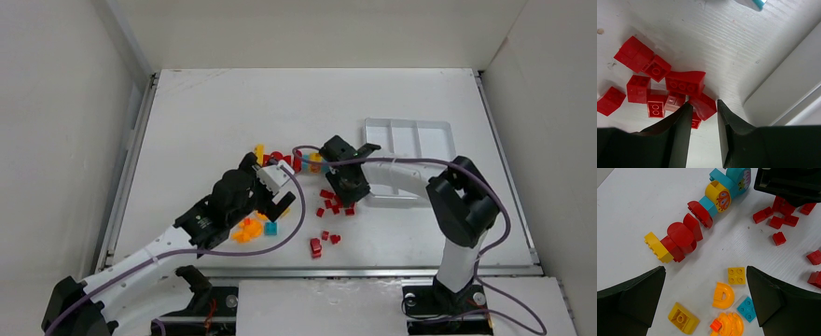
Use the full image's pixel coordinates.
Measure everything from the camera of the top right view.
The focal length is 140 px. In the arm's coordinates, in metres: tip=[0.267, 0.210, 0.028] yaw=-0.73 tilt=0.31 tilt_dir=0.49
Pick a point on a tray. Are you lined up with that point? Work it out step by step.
Tray: pixel (786, 98)
Going straight down, the gripper lands at: (704, 102)
Gap right in the picture ~ 0.064 m
Gap up in the picture ~ 0.028 m
Picture right, in the arm's axes = (cos(yaw), sin(yaw)) = (cos(-0.73), sin(-0.73)) = (0.745, -0.667)
Picture up, in the arm's axes = (-sin(yaw), cos(yaw)) = (0.667, 0.745)
Move = gap right * picture right + gap up * picture up = 0.064 * (0.745, -0.667) + 0.028 * (0.667, 0.745) = (0.066, -0.022) m
New position = tip + move = (0.267, 0.210) + (0.066, -0.022) = (0.333, 0.188) m
Distance to move = sqrt(0.066**2 + (-0.022)**2) = 0.070 m
Lined up (within 0.02 m)? 0.070 >= 0.02, so no
